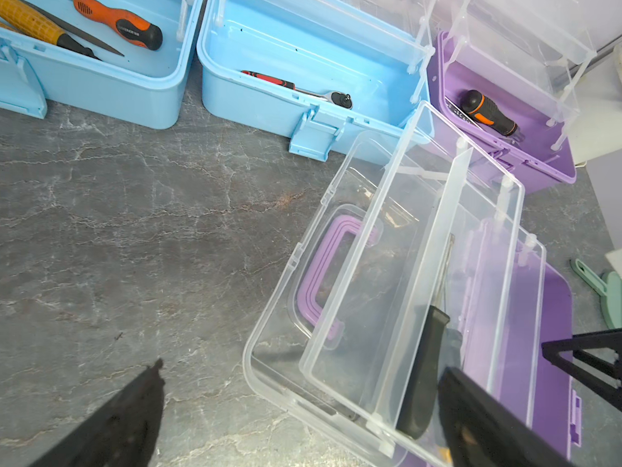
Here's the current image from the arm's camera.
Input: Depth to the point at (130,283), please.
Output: about 0.232 m
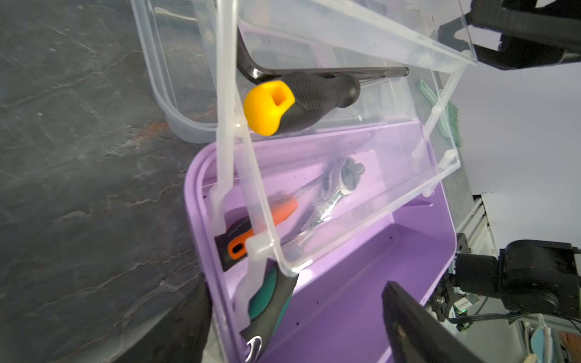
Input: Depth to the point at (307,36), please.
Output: about 0.095 m
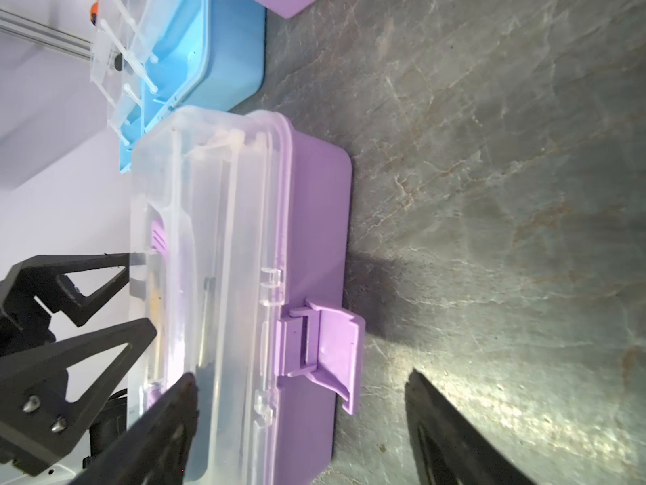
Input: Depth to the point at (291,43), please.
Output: about 0.260 m
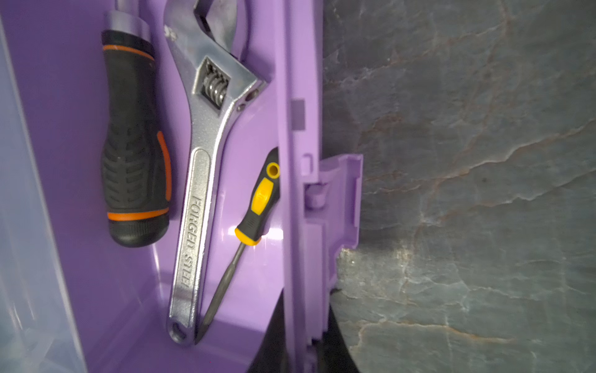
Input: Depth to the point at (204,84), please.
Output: about 0.107 m
